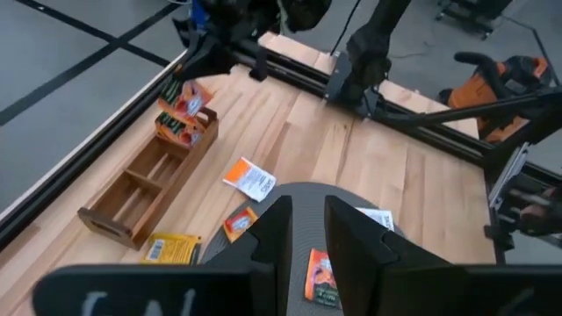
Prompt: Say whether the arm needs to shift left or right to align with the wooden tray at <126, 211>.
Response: Left.

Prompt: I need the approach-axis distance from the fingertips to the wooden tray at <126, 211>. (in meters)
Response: 0.269 meters.

